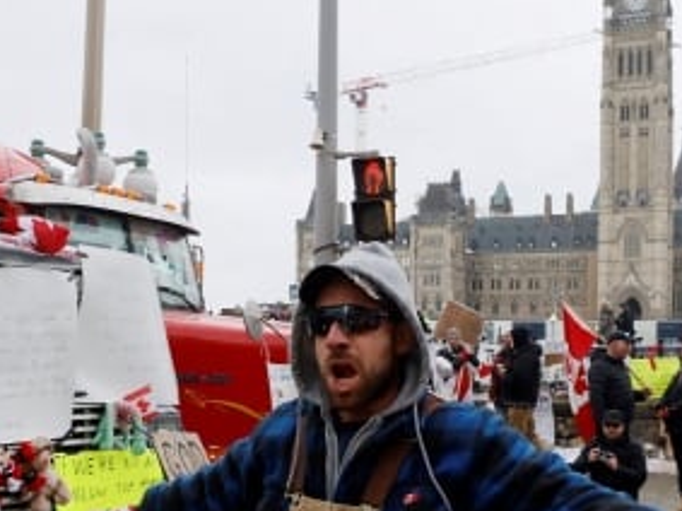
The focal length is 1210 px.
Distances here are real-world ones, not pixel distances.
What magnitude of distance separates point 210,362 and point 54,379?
11.9 feet

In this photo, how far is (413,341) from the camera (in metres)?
2.75

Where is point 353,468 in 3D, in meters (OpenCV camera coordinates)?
(0.02, 0.46, 2.62)

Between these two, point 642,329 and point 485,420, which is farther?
point 642,329

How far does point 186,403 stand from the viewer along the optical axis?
7.82m

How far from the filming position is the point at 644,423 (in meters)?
21.4

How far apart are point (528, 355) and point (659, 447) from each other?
5859 millimetres

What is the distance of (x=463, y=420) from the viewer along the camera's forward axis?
265 centimetres

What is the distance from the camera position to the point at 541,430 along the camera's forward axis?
1750cm

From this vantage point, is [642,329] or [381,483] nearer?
[381,483]

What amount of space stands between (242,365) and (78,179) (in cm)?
252

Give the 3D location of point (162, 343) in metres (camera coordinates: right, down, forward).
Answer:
(-0.84, 0.41, 5.62)

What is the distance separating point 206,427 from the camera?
786 centimetres

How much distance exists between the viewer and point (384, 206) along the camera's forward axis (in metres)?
12.1

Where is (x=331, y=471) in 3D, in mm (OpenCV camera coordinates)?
(-23, 476, 2659)

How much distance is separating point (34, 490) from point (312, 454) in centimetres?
176

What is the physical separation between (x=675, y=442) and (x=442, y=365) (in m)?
3.12

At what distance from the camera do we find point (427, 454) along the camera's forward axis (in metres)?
2.58

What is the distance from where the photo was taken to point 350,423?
272 cm

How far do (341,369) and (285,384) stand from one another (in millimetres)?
5421
